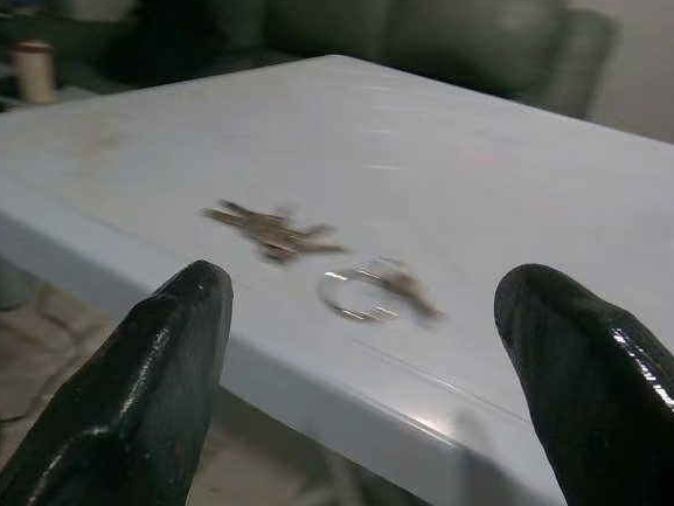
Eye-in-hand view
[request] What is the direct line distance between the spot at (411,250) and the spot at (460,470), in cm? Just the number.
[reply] 15.3
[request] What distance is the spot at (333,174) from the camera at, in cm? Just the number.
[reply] 40.4
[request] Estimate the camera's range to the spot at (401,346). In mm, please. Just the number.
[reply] 230
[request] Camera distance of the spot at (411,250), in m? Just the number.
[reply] 0.307
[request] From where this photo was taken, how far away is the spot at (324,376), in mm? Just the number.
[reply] 205
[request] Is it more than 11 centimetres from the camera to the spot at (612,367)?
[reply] no
